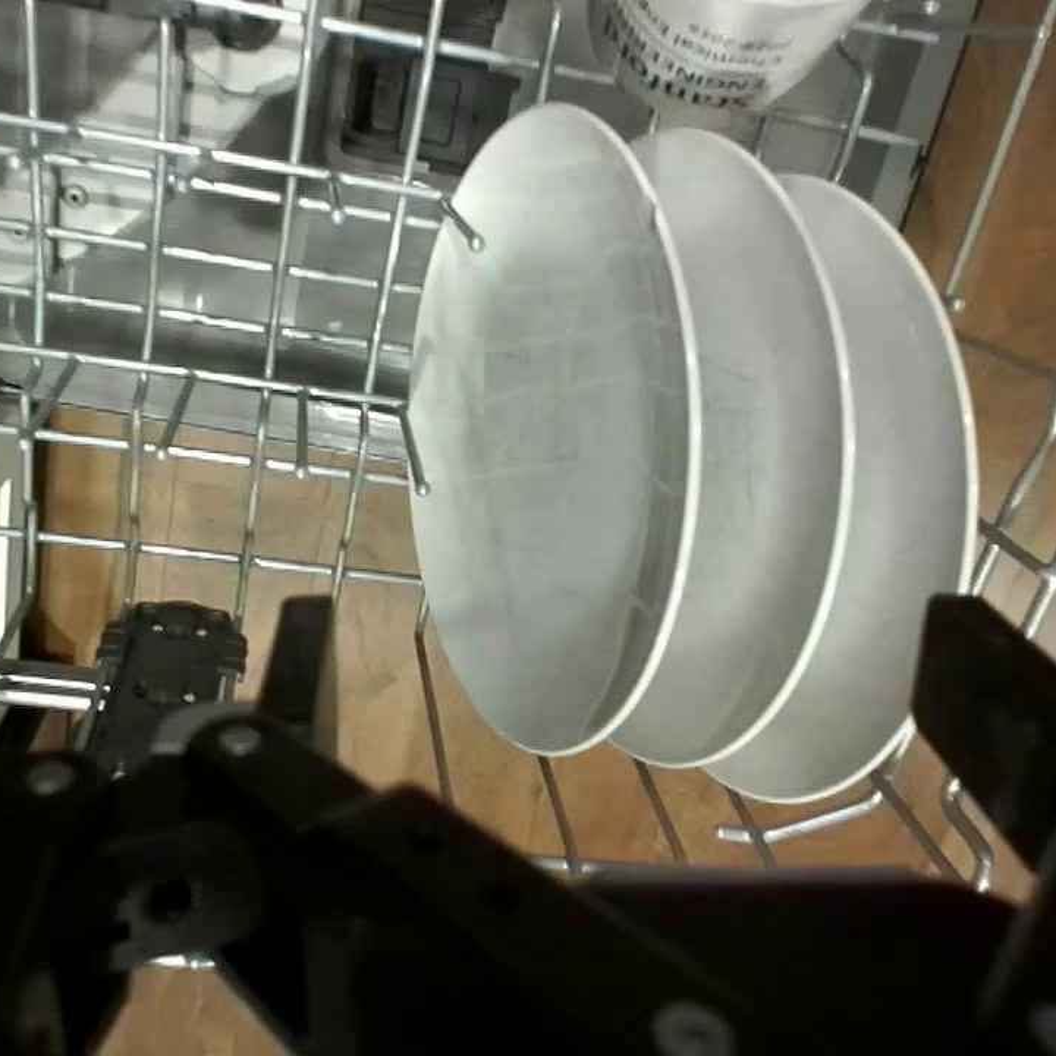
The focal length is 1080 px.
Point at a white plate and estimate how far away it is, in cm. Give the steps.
Pixel: (832, 735)
Edge pixels: (822, 795), (895, 231)
Apparent size = sqrt((895 - 822)**2 + (795 - 231)**2) = 569 px
Physical size ~ 15.8 cm
Depth = focal length * physical size / apparent size = 1080 * 15.8 / 569 = 30.0 cm
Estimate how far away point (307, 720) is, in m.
0.125
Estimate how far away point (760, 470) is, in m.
0.295
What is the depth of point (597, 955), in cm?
7.5
